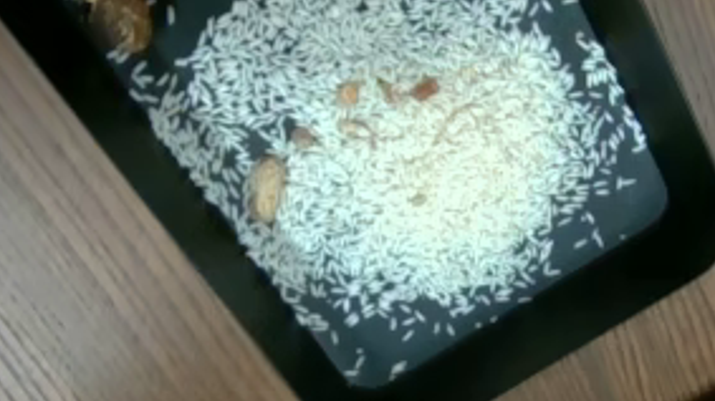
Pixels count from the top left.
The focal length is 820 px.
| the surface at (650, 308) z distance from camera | 36.7cm |
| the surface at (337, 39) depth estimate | 32.1cm |
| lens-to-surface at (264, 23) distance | 31.8cm |
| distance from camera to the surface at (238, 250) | 34.3cm |
